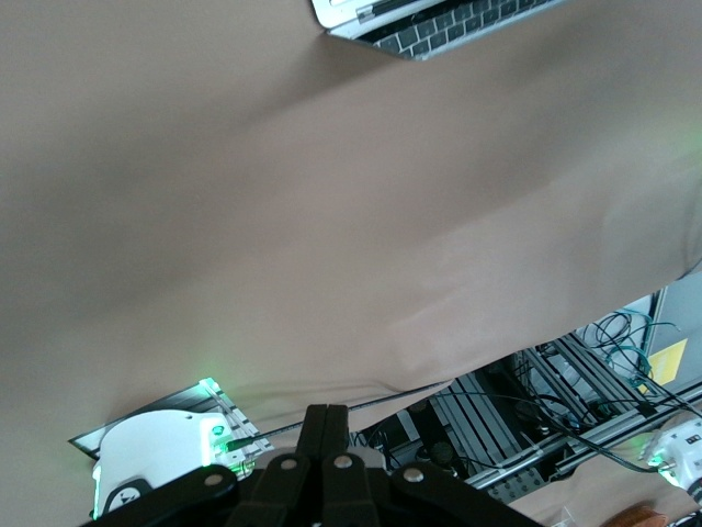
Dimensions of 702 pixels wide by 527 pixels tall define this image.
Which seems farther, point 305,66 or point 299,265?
point 299,265

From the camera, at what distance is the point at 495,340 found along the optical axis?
71.2 centimetres

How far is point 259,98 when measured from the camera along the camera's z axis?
389 millimetres

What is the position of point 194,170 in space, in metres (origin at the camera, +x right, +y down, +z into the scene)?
(-0.154, -0.094, 0.407)

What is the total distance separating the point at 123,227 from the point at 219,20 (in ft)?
0.700

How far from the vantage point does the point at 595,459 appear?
1165mm

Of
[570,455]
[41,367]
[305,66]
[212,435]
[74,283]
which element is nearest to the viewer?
[305,66]

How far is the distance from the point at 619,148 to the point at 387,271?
1.134ft

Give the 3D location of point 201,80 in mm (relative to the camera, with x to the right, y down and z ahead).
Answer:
(-133, -162, 366)

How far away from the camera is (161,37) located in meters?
0.340

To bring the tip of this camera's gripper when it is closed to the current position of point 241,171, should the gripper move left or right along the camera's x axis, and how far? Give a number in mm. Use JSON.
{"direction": "left", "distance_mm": 101}

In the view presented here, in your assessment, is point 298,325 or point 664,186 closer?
point 298,325

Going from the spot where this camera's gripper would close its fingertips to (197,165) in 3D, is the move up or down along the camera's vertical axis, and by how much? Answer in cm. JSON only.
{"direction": "up", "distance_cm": 16.1}

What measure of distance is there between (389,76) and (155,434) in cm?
50.6

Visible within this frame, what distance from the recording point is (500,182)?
528 mm

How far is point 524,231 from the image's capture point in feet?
1.928

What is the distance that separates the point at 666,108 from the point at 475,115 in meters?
0.280

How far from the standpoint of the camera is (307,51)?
37.9cm

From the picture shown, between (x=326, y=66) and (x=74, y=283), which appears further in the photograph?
(x=74, y=283)

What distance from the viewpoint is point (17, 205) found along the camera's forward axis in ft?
1.234

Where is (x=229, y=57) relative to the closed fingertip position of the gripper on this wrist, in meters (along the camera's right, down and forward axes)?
(-0.097, -0.243, 0.199)

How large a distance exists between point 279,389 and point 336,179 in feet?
1.064

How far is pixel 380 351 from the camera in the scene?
2.090 ft

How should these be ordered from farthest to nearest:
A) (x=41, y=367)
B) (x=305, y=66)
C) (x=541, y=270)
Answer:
(x=541, y=270) > (x=41, y=367) > (x=305, y=66)

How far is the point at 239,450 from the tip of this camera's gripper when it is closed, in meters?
0.535

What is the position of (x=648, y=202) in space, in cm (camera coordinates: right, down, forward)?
(44.2, -9.9, 63.2)

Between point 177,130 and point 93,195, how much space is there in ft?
0.329
